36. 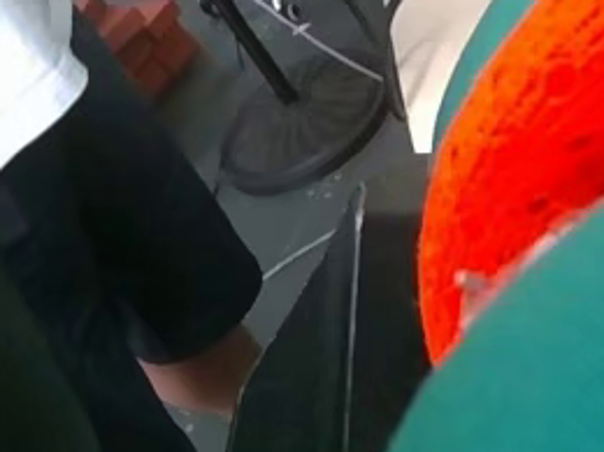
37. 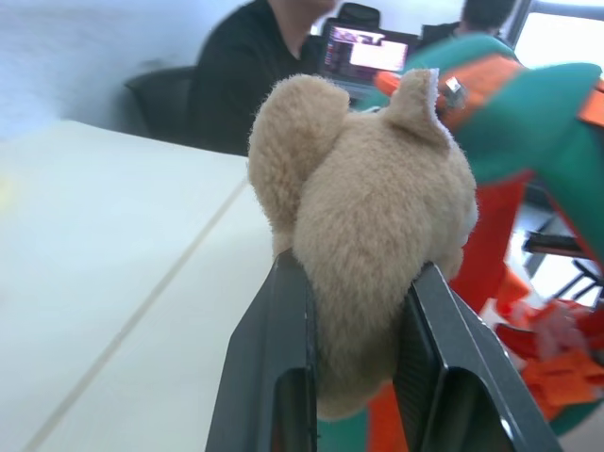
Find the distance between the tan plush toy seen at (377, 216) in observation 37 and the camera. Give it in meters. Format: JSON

{"estimate_m": 0.075}

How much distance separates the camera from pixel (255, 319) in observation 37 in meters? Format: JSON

{"estimate_m": 0.067}

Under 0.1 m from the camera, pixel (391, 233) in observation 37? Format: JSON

{"estimate": true}

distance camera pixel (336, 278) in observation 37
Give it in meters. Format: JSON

{"estimate_m": 0.072}

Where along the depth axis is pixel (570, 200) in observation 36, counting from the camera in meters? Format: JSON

{"estimate_m": 0.063}

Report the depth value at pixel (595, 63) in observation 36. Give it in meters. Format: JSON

{"estimate_m": 0.060}

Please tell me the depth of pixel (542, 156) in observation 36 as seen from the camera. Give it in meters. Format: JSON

{"estimate_m": 0.062}

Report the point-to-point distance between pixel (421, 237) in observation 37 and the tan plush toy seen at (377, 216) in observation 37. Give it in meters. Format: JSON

{"estimate_m": 0.010}

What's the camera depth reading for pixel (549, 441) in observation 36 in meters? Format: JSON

{"estimate_m": 0.050}

